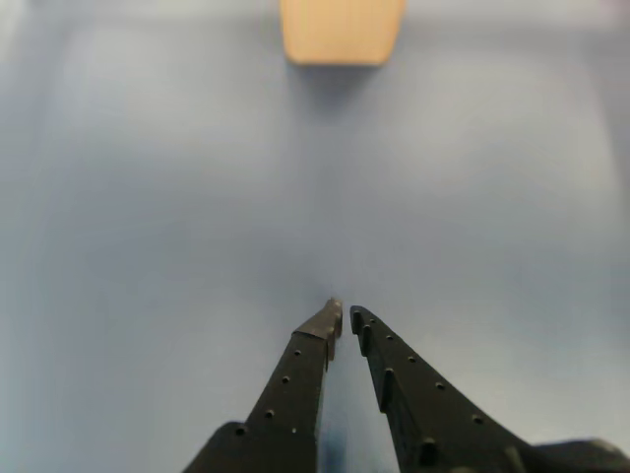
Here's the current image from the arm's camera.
### How far does the spot at [511, 318] sit from the spot at [145, 259], in inches? No need to be exact.
Roughly 5 in in a straight line.

### is the spot at [511, 318] closer than 3 in to the camera
(Y/N)
N.

### So how far away from us is the spot at [145, 259] in this picture, in inches? No need to be exact.
It's about 6 in away.

### how far apart the spot at [547, 311] and the spot at [148, 358]
Use inches. No need to be exact.
My estimate is 6 in.

### From the camera, how far is the spot at [533, 280], in inches? No need to be exact.
Depth: 6 in.

### Report the depth value at the spot at [547, 311]. Use inches. No need to be exact.
Its depth is about 6 in.

